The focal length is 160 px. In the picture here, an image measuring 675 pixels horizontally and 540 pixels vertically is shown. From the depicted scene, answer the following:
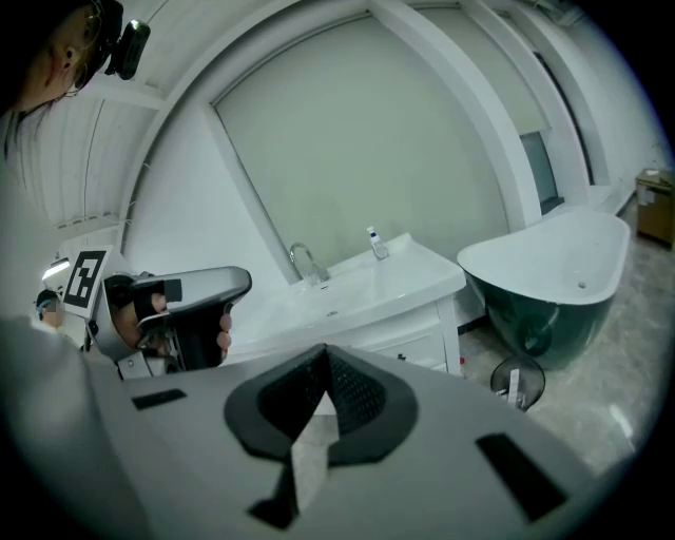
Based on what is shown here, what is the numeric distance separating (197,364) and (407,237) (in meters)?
0.85

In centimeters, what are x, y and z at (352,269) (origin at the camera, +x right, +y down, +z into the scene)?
(10.5, -0.3, 82.3)

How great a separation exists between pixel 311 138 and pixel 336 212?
494 mm

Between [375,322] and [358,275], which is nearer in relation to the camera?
[375,322]

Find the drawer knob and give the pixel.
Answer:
[401,357]

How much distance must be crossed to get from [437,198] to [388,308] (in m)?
0.81

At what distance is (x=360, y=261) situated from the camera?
830 mm

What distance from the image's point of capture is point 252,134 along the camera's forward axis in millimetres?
841

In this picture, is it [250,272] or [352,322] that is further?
[250,272]

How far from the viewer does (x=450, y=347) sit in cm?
41.9

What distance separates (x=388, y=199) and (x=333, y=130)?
53.7cm

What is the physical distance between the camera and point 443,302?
374 mm

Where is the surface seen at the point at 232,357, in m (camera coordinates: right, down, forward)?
(-0.453, 0.395, 0.599)

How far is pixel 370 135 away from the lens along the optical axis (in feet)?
2.44

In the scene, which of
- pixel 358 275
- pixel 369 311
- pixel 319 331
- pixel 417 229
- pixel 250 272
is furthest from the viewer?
pixel 250 272

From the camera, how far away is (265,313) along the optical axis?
79.9 centimetres

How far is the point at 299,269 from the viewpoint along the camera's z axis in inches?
43.25

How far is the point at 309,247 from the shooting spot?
40.65 inches
